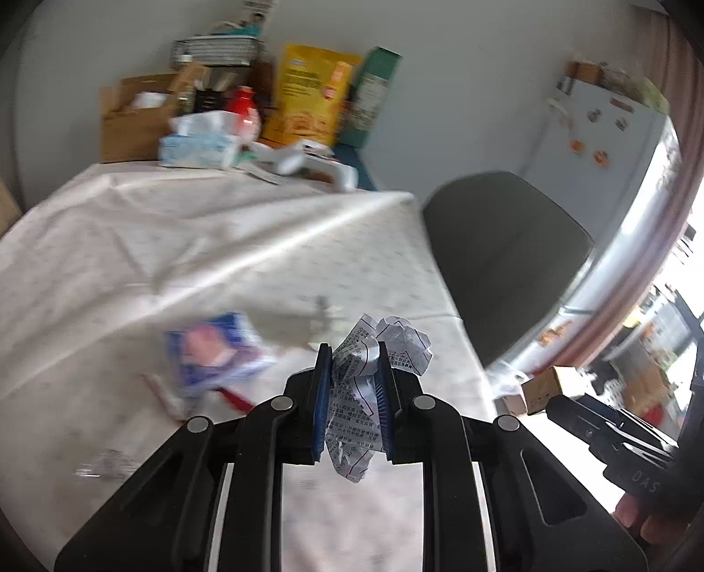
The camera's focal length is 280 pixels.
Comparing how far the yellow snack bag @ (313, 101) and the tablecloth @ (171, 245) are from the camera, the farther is the yellow snack bag.
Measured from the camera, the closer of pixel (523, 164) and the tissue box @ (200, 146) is the tissue box @ (200, 146).
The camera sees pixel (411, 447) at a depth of 6.8 centimeters.
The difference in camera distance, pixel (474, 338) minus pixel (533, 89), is -16.9 centimeters.
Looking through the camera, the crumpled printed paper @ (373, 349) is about 12.1 centimeters away.
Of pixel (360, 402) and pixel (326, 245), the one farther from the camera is pixel (326, 245).
